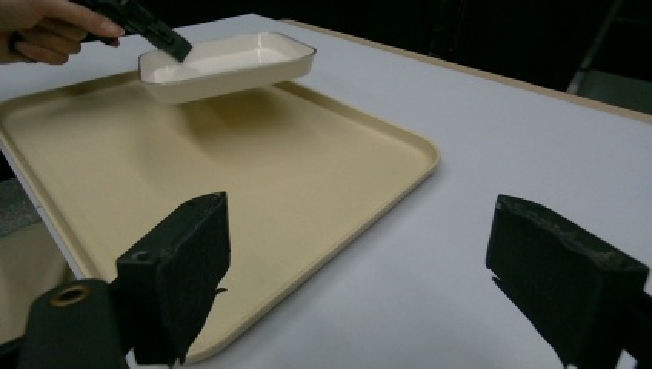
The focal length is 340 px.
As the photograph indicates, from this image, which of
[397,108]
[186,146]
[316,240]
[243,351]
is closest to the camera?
[243,351]

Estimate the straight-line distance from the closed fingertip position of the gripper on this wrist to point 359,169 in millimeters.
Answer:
176

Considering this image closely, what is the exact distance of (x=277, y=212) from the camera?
0.244 metres

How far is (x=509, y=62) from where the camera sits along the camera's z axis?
1.357 m

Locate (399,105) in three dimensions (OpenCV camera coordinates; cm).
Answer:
(8.6, -9.3, 39.3)

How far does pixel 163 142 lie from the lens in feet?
1.030

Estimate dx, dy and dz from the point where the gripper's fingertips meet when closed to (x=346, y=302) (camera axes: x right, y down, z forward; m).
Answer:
(0.004, 0.062, 0.082)

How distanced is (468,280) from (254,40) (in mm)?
351

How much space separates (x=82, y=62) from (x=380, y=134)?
0.459 m

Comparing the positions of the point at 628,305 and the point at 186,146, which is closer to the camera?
the point at 628,305

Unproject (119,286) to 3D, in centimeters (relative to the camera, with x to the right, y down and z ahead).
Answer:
(-3.9, 1.9, 6.2)

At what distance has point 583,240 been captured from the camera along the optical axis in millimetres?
71

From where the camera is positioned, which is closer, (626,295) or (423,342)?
(626,295)

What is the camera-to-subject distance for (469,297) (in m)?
0.196

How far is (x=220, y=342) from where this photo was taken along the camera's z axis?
0.165 meters

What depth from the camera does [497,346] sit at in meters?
0.173

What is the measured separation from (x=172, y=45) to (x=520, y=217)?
380 millimetres

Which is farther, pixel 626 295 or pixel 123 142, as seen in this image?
pixel 123 142

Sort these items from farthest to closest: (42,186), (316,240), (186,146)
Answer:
(186,146), (42,186), (316,240)

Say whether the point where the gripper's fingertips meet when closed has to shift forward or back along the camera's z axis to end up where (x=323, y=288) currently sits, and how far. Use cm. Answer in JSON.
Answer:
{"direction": "forward", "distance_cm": 8.9}

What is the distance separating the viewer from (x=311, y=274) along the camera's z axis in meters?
0.209

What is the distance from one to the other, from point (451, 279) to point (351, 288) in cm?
6.3

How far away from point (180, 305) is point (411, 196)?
22.4cm

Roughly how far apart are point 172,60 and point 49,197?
0.193 metres

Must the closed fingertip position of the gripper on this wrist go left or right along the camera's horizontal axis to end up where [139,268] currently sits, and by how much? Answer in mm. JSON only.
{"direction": "left", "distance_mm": 43}

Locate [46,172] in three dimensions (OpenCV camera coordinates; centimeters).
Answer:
(-23.0, -0.9, 27.4)

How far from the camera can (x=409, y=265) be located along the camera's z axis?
0.215m
